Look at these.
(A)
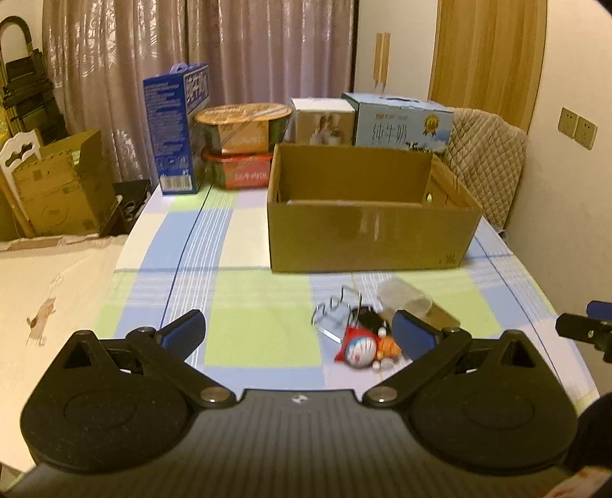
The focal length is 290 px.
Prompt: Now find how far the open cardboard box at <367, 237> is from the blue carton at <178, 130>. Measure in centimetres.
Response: The open cardboard box at <367, 237> lies at a distance from the blue carton at <178, 130> of about 42.7 cm.

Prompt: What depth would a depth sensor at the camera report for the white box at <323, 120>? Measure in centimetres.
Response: The estimated depth of the white box at <323, 120> from the camera is 57.1 cm.

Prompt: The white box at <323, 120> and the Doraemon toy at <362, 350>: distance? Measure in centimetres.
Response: In the real scene, the white box at <323, 120> and the Doraemon toy at <362, 350> are separated by 46.9 cm, point to point.

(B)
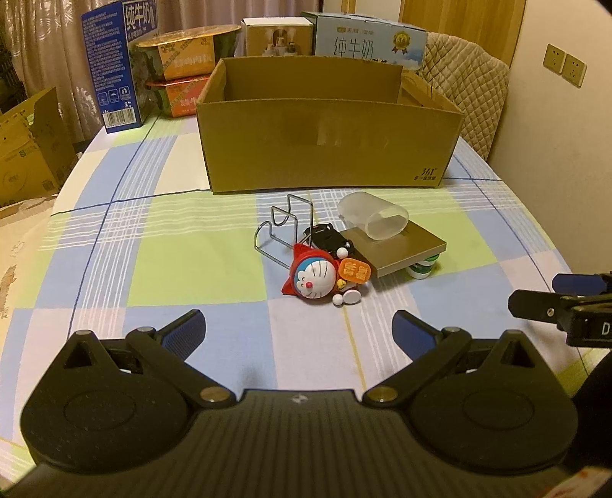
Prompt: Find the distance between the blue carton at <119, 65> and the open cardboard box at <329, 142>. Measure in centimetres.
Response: The real-world distance between the blue carton at <119, 65> and the open cardboard box at <329, 142> is approximately 43.2 cm.

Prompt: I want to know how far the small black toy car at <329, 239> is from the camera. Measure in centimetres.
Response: Measured from the camera, the small black toy car at <329, 239> is 29.3 cm away.

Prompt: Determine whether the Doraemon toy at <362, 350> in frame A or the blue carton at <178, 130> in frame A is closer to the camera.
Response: Of the Doraemon toy at <362, 350> in frame A and the blue carton at <178, 130> in frame A, nearest the camera position is the Doraemon toy.

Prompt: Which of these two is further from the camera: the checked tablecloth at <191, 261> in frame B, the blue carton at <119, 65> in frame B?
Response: Comparing the blue carton at <119, 65> in frame B and the checked tablecloth at <191, 261> in frame B, the more distant object is the blue carton.

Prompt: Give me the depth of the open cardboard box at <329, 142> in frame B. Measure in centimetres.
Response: Along the camera's viewing axis, the open cardboard box at <329, 142> in frame B is 31.9 cm out.

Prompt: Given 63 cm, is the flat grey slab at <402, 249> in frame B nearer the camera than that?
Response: yes

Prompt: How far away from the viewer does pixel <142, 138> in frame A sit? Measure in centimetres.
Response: Relative to the camera, pixel <142, 138> in frame A sits at a depth of 143.8 cm.

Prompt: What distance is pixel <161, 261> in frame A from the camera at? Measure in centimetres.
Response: The camera is separated from pixel <161, 261> in frame A by 45.5 cm.

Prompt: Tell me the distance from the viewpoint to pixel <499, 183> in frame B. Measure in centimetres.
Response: The estimated depth of pixel <499, 183> in frame B from the camera is 42.5 cm.

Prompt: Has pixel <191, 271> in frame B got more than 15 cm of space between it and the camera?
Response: yes

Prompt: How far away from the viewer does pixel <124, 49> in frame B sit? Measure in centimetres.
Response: The depth at pixel <124, 49> in frame B is 35.5 cm.

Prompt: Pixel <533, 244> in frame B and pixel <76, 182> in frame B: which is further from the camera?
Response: Of pixel <533, 244> in frame B and pixel <76, 182> in frame B, the more distant from the viewpoint is pixel <76, 182> in frame B.

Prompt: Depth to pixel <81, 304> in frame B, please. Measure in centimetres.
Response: Seen from the camera, pixel <81, 304> in frame B lies at a depth of 24.0 cm.

